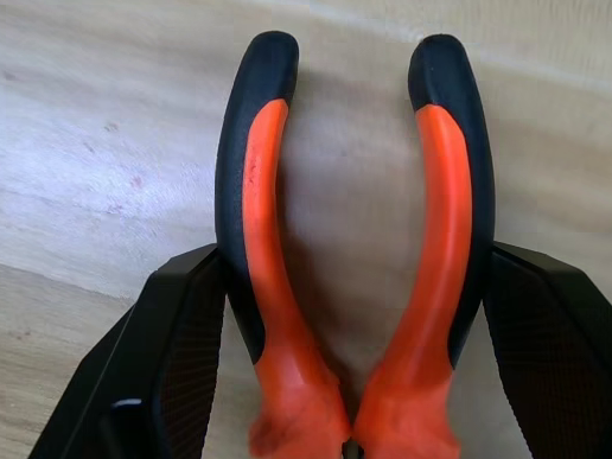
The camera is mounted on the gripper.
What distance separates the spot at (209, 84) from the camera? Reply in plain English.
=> Relative to the camera, the spot at (209, 84) sits at a depth of 4.4 inches.
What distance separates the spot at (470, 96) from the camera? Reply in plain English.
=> Relative to the camera, the spot at (470, 96) sits at a depth of 3.7 inches.
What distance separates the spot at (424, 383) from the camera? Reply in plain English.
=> Relative to the camera, the spot at (424, 383) sits at a depth of 3.5 inches.
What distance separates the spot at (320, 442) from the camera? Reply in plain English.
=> Relative to the camera, the spot at (320, 442) sits at a depth of 3.6 inches.
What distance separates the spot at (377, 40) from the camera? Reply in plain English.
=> Relative to the camera, the spot at (377, 40) sits at a depth of 4.4 inches.
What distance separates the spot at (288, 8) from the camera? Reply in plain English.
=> Relative to the camera, the spot at (288, 8) sits at a depth of 4.4 inches.
